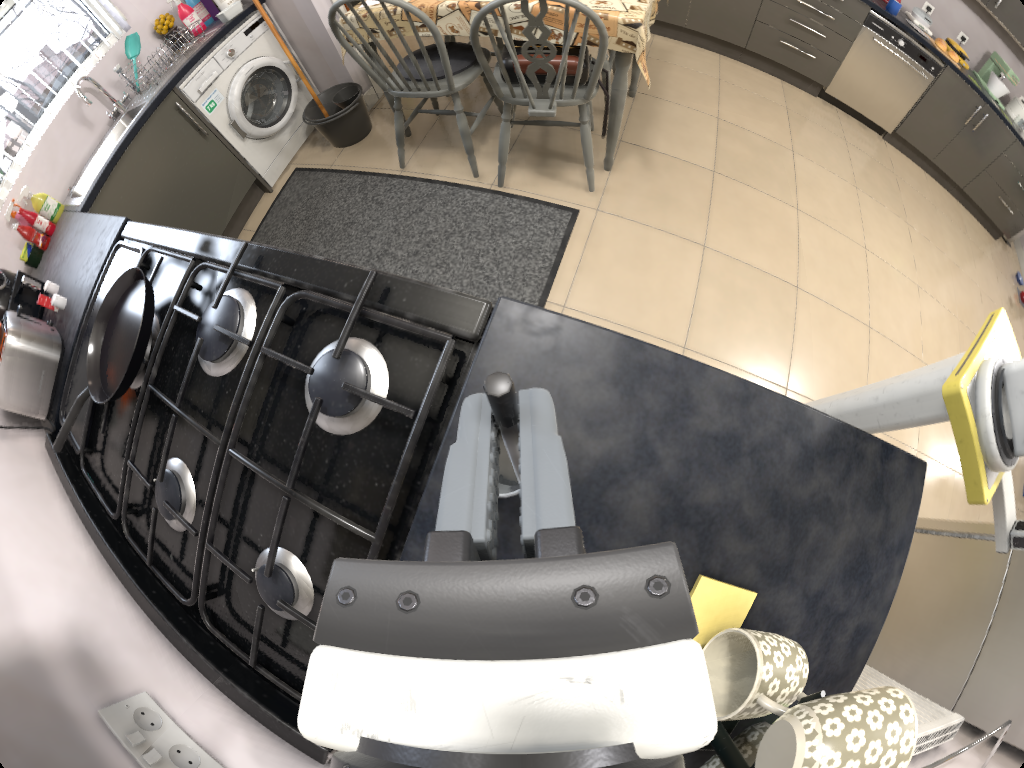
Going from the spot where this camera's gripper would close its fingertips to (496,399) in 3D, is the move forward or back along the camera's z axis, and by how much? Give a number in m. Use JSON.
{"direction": "back", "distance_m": 0.027}

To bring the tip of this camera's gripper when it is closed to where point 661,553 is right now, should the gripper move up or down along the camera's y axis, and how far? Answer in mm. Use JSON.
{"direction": "down", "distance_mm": 22}

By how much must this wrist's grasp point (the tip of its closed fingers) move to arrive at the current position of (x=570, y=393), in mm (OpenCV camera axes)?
(55, 0, 221)

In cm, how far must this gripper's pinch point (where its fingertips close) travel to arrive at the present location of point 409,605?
7.9

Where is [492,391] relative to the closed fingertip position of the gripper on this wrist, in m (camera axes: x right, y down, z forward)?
(-0.004, -0.007, -0.028)

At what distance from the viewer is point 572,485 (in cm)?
33.4

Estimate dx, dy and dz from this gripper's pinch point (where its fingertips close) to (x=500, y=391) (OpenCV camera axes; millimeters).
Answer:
(-2, -7, -28)

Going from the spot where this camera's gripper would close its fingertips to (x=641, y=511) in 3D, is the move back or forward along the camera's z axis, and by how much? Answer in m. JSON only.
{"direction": "forward", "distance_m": 0.193}

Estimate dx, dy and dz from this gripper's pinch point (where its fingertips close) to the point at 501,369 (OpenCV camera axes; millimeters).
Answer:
(-9, -22, 231)

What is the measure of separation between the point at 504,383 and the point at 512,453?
0.048 metres

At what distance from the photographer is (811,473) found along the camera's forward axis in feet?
1.011

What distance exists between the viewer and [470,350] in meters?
0.395

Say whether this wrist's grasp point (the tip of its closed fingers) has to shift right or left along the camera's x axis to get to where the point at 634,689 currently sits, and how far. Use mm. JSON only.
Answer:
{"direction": "right", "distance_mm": 19}

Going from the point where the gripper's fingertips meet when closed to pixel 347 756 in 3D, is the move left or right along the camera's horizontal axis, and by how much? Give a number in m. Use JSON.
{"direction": "left", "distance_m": 0.024}

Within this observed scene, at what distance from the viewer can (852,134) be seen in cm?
139.4

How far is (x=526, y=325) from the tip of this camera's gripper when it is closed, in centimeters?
24.7

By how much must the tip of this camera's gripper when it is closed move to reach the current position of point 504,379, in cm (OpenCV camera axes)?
(-0.1, -1.0, -2.6)

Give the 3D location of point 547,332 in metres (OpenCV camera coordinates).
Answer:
(0.034, -0.049, 0.364)
